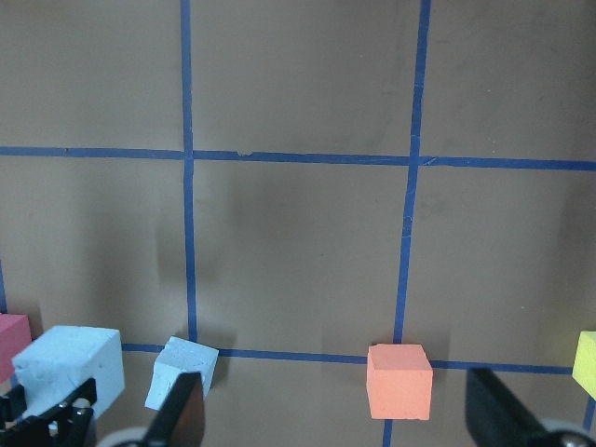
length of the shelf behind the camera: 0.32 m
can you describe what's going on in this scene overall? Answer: a camera looks down at a plain grey-brown surface marked with a grid of blue lines. a few colored blocks sit along the lower part of the view, and dark gripper parts poke in from the bottom edge. most of the upper area is empty.
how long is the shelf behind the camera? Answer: 0.32 m
Let me know the depth of the surface at (474, 48). Use a full sentence. Answer: Looking through the camera, the surface at (474, 48) is about 43.4 cm away.
So how far away from us is the point at (400, 379) in this picture? Use a full sentence. Answer: The depth of the point at (400, 379) is 46.3 cm.
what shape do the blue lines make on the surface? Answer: they cross each other to form a rectangular grid.
Is the surface at (259, 428) in excess of 30 cm from the lens? Answer yes or no. Answer: Yes.
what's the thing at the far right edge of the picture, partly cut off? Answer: a yellow block
does the surface at (183, 390) sit closer to the lens than the surface at (544, 347) does
Answer yes or no. Answer: Yes.
